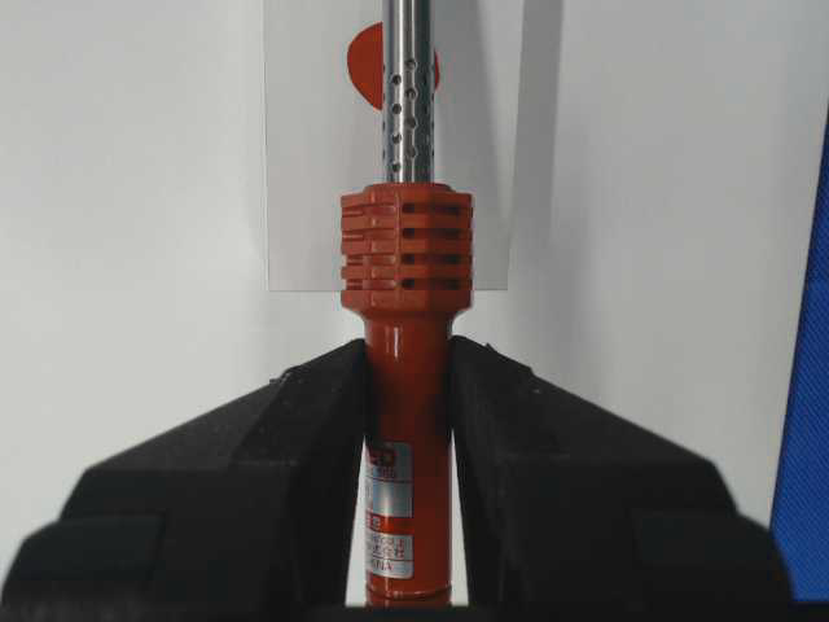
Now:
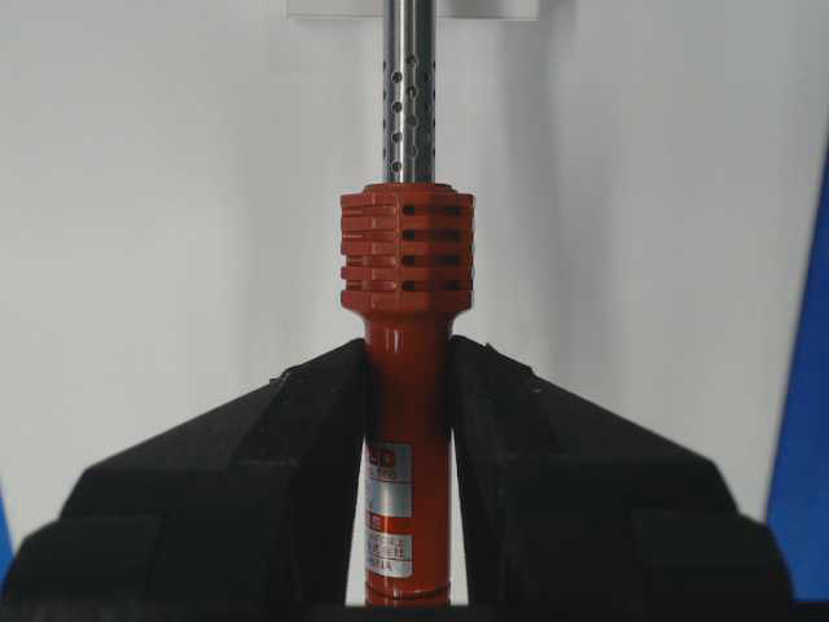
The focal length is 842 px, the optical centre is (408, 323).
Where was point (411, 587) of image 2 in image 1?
moved
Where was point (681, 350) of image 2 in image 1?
hidden
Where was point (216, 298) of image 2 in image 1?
hidden
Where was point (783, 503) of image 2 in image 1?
out of view
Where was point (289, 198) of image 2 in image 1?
hidden
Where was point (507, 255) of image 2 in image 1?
hidden
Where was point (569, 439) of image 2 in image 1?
on the gripper
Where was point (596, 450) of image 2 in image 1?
on the gripper
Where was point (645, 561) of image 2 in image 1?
on the gripper
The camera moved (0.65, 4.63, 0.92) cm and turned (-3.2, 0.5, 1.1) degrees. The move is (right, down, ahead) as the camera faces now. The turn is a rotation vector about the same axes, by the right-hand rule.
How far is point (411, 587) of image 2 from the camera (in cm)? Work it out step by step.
Same point in image 1: it moved, so can't triangulate
Estimated depth ~ 15.3 cm
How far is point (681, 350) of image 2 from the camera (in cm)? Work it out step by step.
Same point in image 1: hidden, so can't triangulate
Estimated depth ~ 23.4 cm
